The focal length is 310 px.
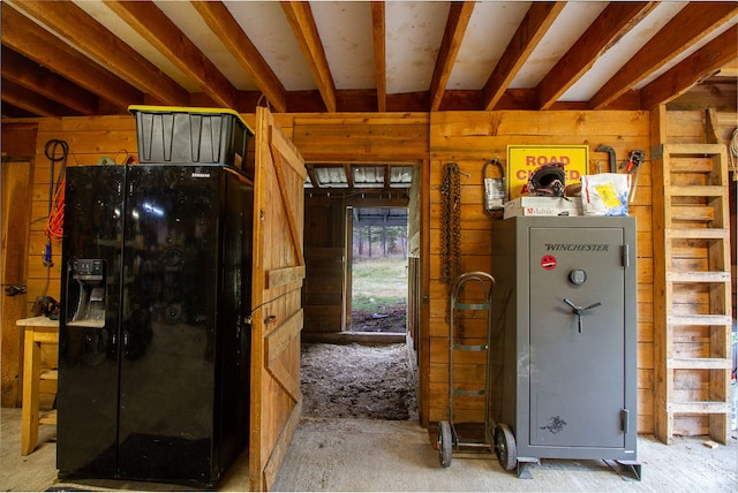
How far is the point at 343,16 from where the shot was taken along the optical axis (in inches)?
69.3

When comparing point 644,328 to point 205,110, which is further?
point 644,328

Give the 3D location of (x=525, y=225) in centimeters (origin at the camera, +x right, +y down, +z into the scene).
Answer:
(101, -14, 201)

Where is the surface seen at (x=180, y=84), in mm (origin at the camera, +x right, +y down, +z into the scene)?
(-1546, -1328, 2557)

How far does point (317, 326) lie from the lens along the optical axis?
5.61 metres

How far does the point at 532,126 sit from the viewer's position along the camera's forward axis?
2561 mm

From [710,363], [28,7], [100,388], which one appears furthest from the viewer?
[710,363]

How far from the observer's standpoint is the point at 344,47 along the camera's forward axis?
206cm

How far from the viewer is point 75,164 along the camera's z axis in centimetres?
274

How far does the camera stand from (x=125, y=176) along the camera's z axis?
184 centimetres

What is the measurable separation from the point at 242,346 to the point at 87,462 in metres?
1.06

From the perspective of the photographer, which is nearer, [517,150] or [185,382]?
[185,382]

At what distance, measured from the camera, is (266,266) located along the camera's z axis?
170 cm

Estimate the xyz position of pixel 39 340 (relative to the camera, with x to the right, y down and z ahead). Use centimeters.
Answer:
(-218, 62, 206)

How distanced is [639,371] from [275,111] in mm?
3658

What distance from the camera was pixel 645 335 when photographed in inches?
97.0

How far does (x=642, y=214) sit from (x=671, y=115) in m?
0.84

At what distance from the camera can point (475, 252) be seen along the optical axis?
2.55 meters

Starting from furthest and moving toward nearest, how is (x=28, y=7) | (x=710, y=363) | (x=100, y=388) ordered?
(x=710, y=363) > (x=100, y=388) > (x=28, y=7)

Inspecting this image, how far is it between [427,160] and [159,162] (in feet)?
6.29

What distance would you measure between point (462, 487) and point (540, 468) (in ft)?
1.97

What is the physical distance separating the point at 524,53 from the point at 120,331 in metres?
2.86

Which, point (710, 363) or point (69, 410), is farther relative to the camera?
point (710, 363)
